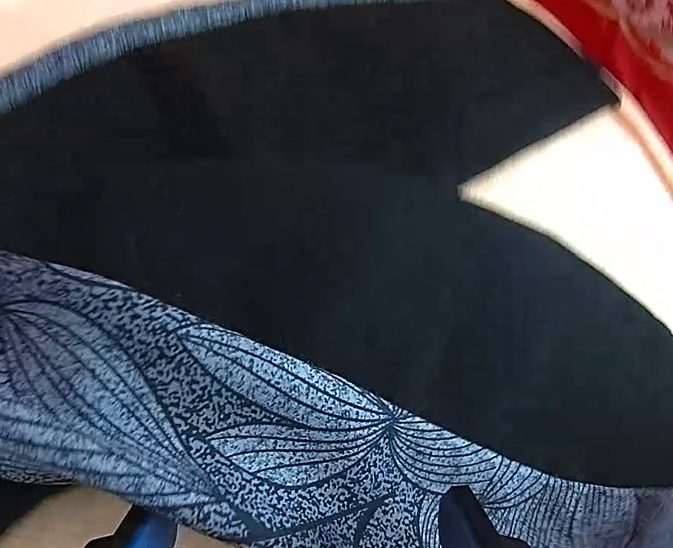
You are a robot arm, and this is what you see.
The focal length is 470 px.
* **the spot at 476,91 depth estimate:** 0.25 m
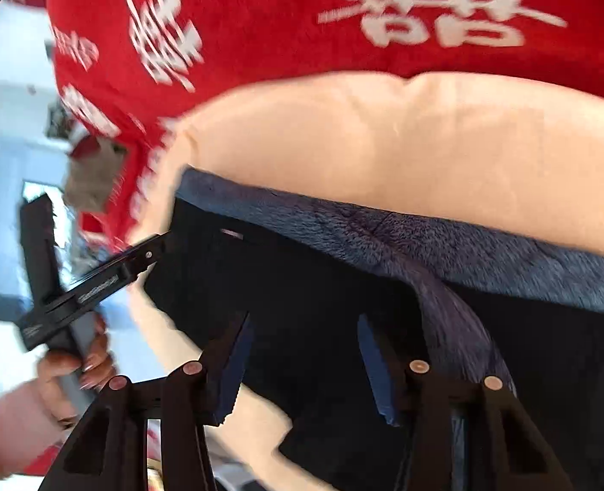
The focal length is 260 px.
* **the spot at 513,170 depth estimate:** 0.14 m
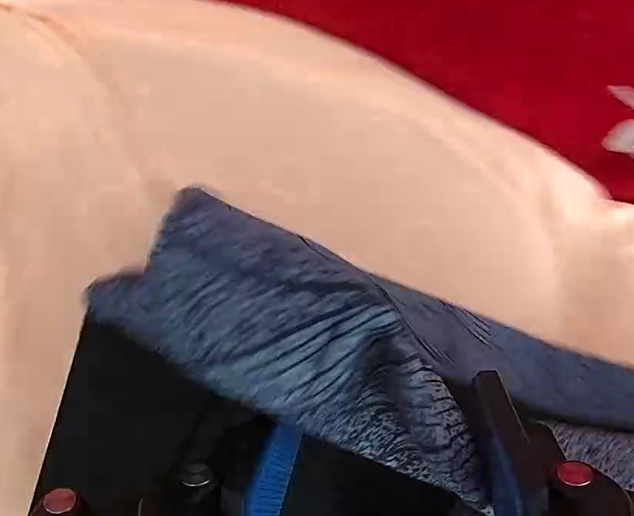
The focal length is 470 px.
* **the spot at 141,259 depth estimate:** 0.21 m
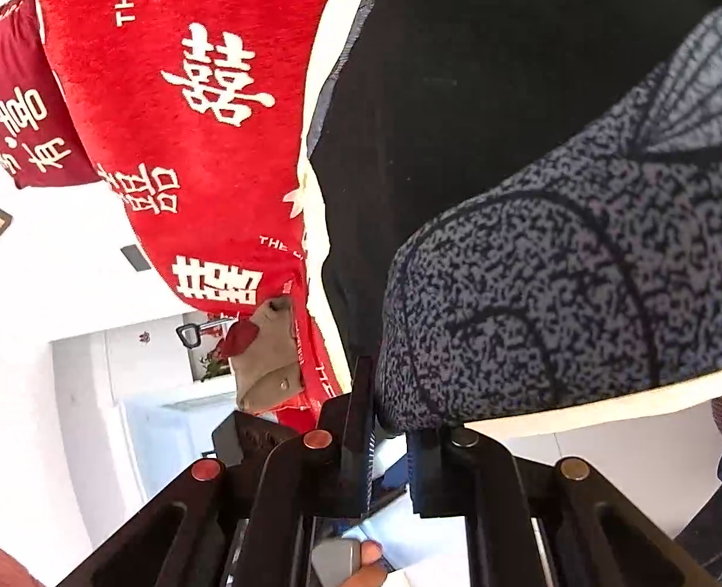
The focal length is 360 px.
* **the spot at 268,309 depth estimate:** 1.39 m
